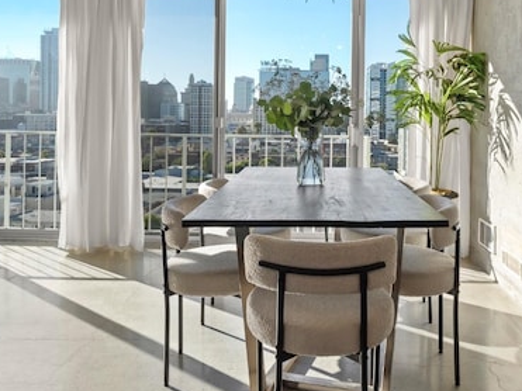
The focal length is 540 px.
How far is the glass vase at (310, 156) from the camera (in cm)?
304.7
